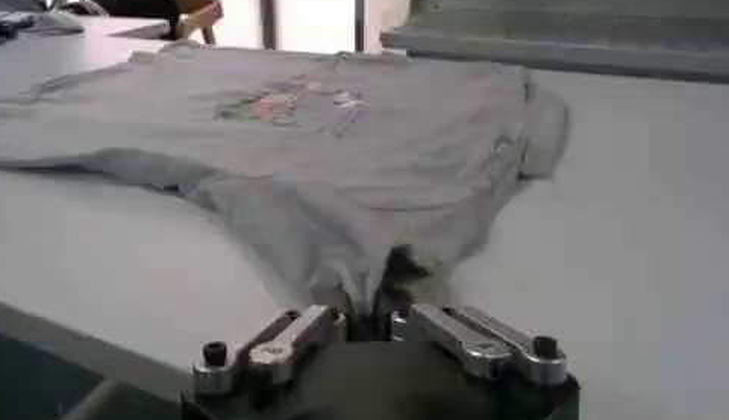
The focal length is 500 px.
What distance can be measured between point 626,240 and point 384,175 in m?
0.158

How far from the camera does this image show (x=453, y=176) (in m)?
0.350

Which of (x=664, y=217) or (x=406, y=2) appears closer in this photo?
(x=664, y=217)

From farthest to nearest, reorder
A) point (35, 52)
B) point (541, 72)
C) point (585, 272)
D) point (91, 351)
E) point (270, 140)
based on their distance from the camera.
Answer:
point (35, 52) > point (541, 72) > point (270, 140) > point (585, 272) > point (91, 351)

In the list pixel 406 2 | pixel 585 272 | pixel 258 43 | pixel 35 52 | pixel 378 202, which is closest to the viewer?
pixel 585 272

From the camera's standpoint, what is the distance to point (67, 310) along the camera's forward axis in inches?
9.41

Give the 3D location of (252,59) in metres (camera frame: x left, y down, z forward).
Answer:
(0.160, -0.214, 0.704)

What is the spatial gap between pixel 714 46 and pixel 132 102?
1.138 metres

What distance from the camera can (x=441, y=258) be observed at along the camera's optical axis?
0.895ft

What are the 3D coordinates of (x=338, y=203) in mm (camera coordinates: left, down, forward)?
(15, -4, 291)

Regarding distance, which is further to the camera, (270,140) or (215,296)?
(270,140)

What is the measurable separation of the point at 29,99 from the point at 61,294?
15.22 inches

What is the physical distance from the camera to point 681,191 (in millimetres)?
347

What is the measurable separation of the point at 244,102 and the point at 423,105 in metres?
0.188

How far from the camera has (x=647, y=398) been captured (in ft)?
0.643

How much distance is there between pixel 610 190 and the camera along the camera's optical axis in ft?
1.147

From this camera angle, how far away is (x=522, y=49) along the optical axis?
1119 mm

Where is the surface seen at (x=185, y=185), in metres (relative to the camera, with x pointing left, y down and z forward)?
(0.121, -0.017, 0.335)

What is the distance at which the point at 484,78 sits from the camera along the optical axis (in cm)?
59.8

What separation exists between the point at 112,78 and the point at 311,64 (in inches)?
10.06

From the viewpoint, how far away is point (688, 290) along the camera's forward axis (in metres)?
0.253

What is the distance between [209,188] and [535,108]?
0.334 m

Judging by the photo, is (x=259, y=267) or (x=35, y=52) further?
(x=35, y=52)
